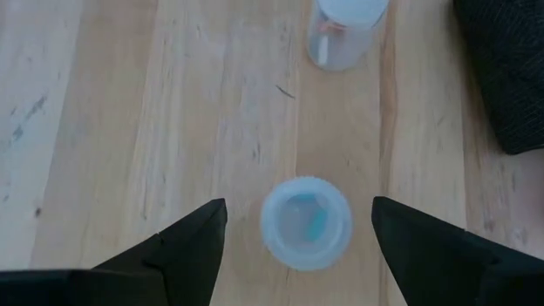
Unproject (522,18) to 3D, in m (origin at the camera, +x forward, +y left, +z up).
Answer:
(0.134, -0.120, 0.064)

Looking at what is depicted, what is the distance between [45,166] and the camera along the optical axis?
0.154m

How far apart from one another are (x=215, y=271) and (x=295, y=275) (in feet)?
0.204

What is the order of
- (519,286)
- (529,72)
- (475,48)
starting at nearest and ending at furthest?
(519,286), (529,72), (475,48)

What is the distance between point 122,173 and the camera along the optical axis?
0.499ft

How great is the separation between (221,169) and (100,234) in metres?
0.071

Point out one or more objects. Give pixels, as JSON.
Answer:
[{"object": "vial", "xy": [306, 221]}]

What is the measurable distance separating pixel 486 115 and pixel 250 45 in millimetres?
140

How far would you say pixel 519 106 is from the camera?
134 millimetres

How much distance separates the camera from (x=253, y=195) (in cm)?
14.9

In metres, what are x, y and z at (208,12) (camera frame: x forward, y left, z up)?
(0.173, 0.038, 0.085)

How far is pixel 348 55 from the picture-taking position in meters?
0.150

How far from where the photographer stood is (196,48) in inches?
6.59

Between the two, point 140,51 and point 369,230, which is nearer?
point 369,230

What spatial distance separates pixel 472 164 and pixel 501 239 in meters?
0.041

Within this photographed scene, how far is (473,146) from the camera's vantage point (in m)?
0.153

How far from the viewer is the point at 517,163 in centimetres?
15.1

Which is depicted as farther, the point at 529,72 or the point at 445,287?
the point at 529,72
